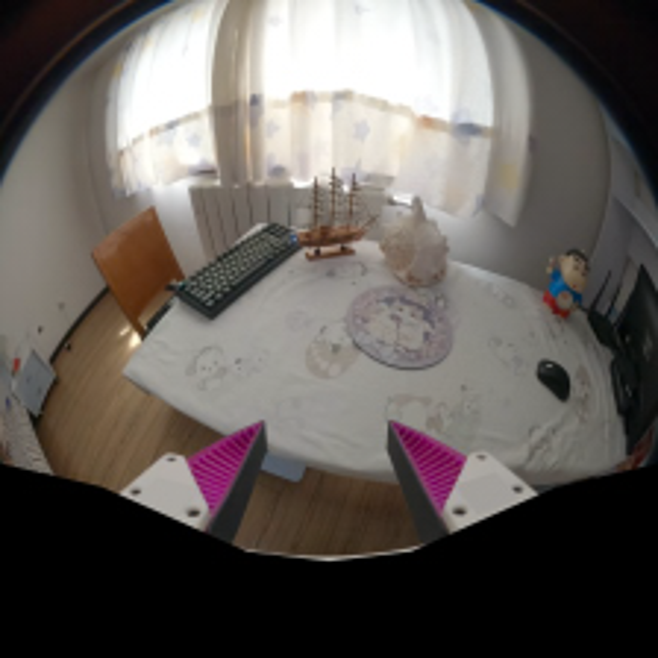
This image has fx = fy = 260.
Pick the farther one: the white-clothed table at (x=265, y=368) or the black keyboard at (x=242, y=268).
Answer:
My answer is the black keyboard.
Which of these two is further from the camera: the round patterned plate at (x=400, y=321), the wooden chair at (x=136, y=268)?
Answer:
The wooden chair is farther.
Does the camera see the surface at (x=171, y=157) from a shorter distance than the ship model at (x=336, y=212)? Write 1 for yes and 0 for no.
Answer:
0
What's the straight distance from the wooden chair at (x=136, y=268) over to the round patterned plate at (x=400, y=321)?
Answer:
Looks like 38.1 inches.
